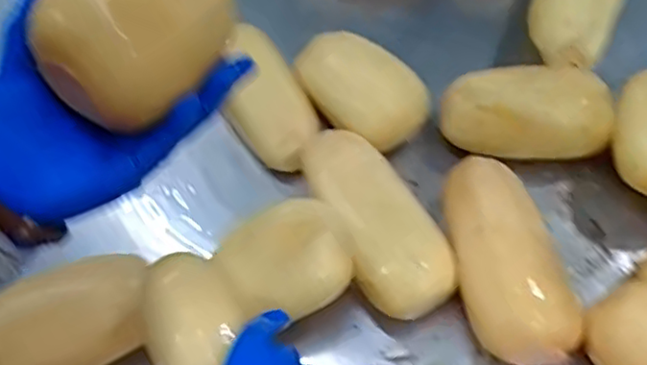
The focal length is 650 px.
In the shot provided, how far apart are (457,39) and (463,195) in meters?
0.30

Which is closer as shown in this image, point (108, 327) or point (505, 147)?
point (108, 327)

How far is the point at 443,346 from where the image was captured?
50.4 cm

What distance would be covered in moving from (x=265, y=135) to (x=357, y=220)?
13.7 cm

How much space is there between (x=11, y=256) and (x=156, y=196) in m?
0.23

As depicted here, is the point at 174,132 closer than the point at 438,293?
Yes

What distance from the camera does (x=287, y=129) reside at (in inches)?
22.49

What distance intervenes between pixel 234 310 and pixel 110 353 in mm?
112

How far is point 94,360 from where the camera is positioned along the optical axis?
0.49 meters

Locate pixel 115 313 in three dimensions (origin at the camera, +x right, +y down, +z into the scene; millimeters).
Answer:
(-154, 97, 484)

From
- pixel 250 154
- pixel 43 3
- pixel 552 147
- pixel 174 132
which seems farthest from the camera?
pixel 250 154

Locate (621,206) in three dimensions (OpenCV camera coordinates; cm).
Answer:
(25.4, 2.0, 55.5)

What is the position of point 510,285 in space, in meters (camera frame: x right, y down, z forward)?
(0.134, 0.074, 0.469)

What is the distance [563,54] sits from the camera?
1.888ft

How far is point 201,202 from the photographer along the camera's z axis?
0.60 metres

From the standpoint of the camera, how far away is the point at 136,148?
1.188ft

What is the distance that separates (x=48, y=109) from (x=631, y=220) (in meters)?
0.46

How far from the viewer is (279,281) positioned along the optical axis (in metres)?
0.47

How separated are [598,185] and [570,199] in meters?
0.03

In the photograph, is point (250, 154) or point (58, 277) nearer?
point (58, 277)

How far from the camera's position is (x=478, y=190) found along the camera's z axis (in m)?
0.50

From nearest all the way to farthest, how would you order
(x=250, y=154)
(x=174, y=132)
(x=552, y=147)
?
(x=174, y=132), (x=552, y=147), (x=250, y=154)

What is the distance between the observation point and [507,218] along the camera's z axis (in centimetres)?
48.2
